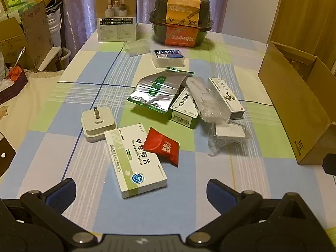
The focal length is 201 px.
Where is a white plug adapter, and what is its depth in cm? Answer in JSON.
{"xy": [99, 124], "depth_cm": 35.5}
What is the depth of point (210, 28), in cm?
55.7
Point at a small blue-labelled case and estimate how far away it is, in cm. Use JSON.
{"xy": [168, 57], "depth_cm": 51.7}
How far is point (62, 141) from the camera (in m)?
0.360
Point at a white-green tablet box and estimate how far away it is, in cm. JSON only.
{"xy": [136, 160], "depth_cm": 30.8}
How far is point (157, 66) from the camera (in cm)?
53.1
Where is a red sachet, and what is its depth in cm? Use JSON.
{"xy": [163, 147], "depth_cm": 32.0}
